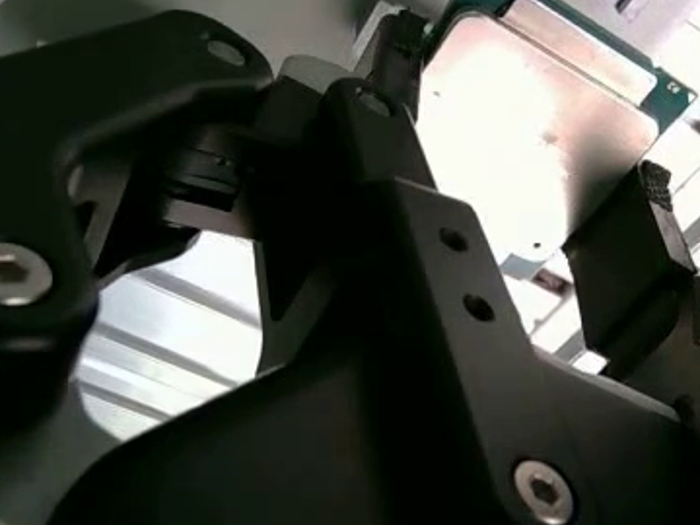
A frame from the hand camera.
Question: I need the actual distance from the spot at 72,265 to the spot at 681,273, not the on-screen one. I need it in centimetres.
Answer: Close to 10.4 cm.

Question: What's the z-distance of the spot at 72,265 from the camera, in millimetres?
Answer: Around 72 mm.

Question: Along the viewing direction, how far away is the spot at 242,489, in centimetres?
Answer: Roughly 6.5 cm from the viewpoint.

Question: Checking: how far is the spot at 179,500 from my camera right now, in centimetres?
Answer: The camera is 6.3 cm from the spot at 179,500.

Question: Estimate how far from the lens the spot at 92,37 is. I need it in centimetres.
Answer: 10.3 cm from the camera.

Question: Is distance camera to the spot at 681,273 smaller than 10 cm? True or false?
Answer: false

